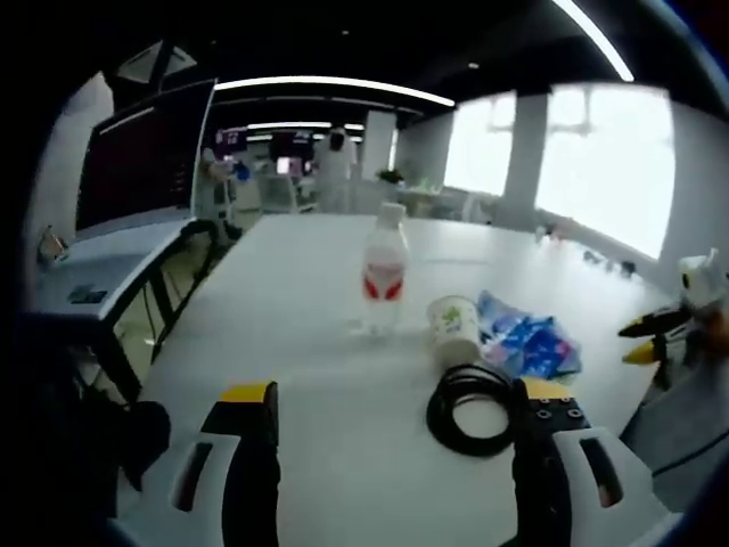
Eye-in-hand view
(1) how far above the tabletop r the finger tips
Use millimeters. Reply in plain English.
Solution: I'd estimate 114 mm.
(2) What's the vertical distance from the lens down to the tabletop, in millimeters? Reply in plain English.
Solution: The camera is at 212 mm.
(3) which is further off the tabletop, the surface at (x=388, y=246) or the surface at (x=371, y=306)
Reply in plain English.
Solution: It's the surface at (x=388, y=246).
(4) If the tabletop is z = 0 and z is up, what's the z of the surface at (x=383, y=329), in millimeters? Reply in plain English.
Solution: Its height is 15 mm.
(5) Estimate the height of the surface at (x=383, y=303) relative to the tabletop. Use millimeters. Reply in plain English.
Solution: Its height is 59 mm.
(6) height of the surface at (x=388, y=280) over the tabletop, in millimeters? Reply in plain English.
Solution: It's 91 mm up.
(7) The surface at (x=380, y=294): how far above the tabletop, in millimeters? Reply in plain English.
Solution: It's 71 mm up.
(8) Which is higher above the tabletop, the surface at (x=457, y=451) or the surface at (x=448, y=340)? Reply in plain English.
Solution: It's the surface at (x=448, y=340).
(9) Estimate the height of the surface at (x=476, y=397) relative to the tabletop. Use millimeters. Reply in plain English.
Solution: Its height is 0 mm.
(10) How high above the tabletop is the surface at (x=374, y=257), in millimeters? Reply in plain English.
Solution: It's 116 mm up.
